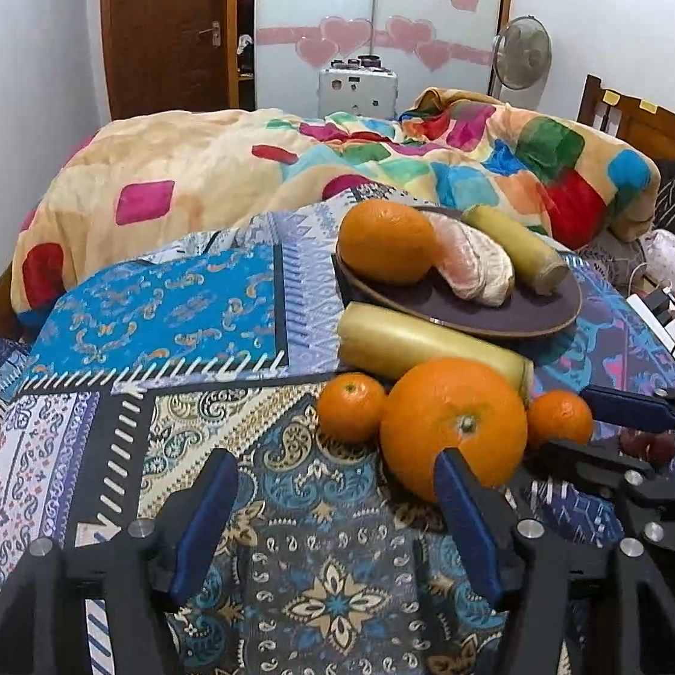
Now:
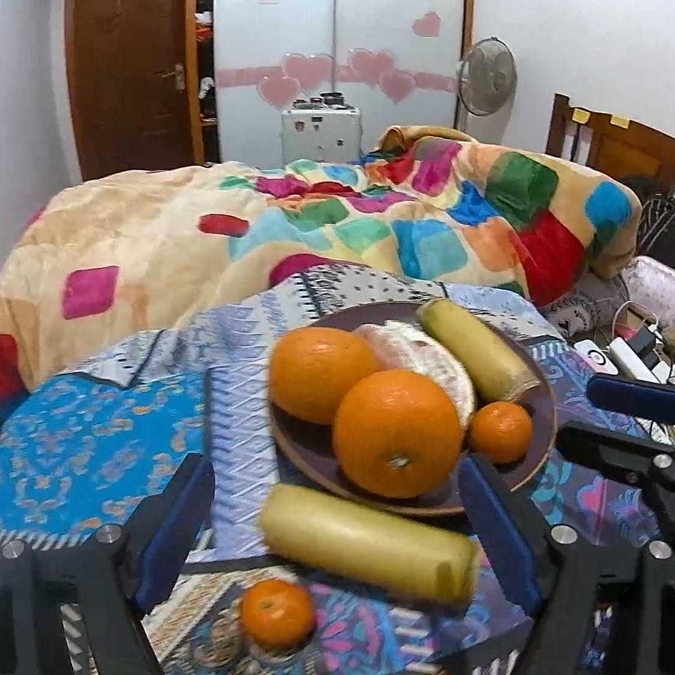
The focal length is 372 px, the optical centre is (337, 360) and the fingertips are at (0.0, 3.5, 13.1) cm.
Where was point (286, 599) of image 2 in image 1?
[367, 386]
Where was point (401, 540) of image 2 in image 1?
[461, 349]
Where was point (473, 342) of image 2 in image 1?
[512, 234]
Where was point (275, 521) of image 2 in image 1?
[352, 324]
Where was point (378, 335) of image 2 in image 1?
[433, 217]
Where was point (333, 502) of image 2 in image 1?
[403, 317]
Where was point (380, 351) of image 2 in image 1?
[436, 225]
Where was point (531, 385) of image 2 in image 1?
[561, 264]
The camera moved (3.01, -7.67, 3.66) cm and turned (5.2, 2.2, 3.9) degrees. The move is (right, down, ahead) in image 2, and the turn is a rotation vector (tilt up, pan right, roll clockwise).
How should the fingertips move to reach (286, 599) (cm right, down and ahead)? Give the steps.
Same point in image 1: (367, 386)
Lens distortion: too large to triangulate
Estimated depth ≈ 13.4 cm
Right of the camera ≈ -2.2 cm
Down from the camera ≈ 10.2 cm
From the fingertips = (right, down, depth) − fingertips = (-2.2, 10.2, 13.4) − (0.0, 3.5, 13.1) = (-2.2, 6.7, 0.3) cm
Between the fingers? no
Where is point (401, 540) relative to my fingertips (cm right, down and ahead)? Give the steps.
Same point in image 1: (461, 349)
Lens distortion: too large to triangulate
Estimated depth ≈ 15.1 cm
Right of the camera ≈ 2.9 cm
Down from the camera ≈ 8.1 cm
From the fingertips = (right, down, depth) − fingertips = (2.9, 8.1, 15.1) − (0.0, 3.5, 13.1) = (2.9, 4.6, 2.0) cm
Between the fingers? no
